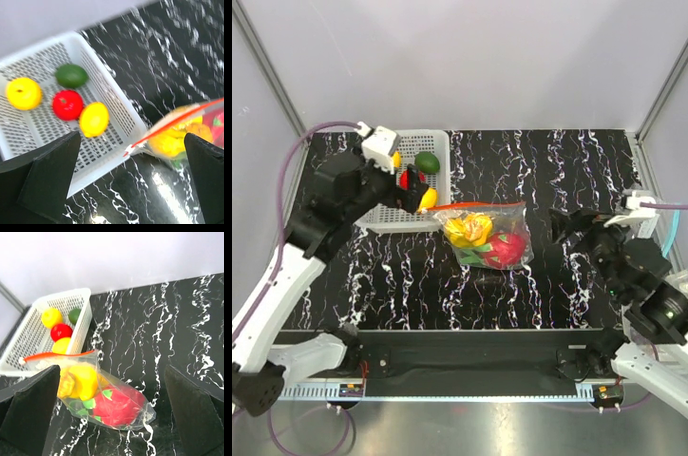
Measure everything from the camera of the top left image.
the white slider @ 127,151 offset from gripper (L/R): 9 mm left.
end effector to the white slider @ 127,151 axial: 58 mm.
